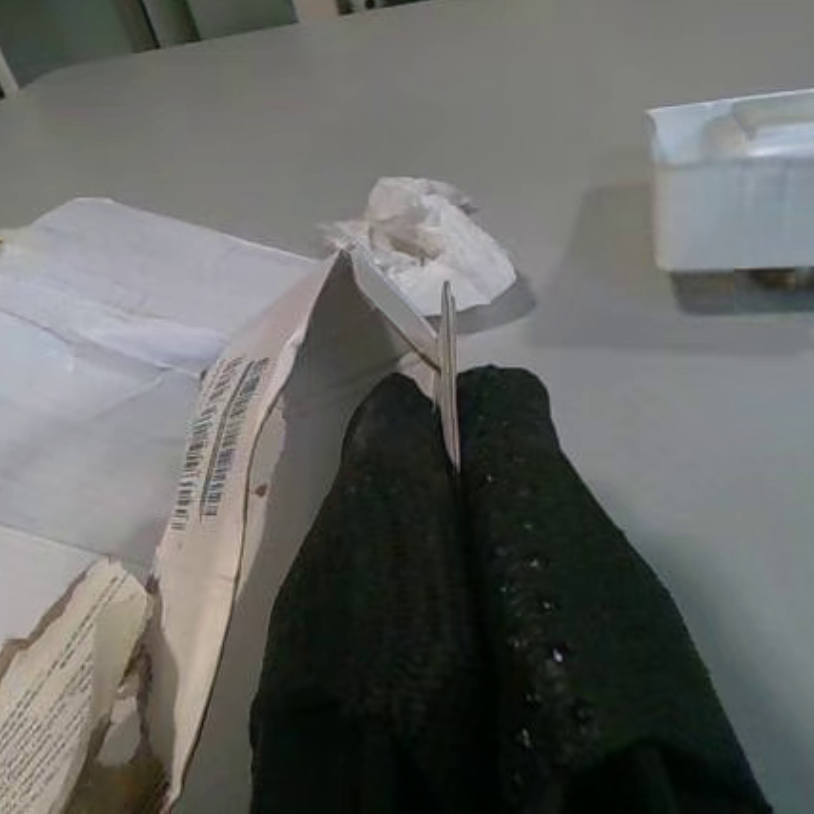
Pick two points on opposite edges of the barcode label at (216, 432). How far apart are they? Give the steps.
Actual size ≈ 2.8 cm
Edge pixels: (183, 528), (243, 359)
Size in the image = √((243 − 183)² + (528 − 359)²) = 179 px
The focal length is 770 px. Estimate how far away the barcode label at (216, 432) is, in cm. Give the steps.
Depth = focal length × actual size / size in the image = 770 × 2.8 / 179 = 12.0 cm
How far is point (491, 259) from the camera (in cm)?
24.6
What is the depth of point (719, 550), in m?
0.157
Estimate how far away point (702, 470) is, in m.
0.177
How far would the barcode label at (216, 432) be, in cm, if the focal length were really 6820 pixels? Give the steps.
Depth = focal length × actual size / size in the image = 6820 × 2.8 / 179 = 106.7 cm
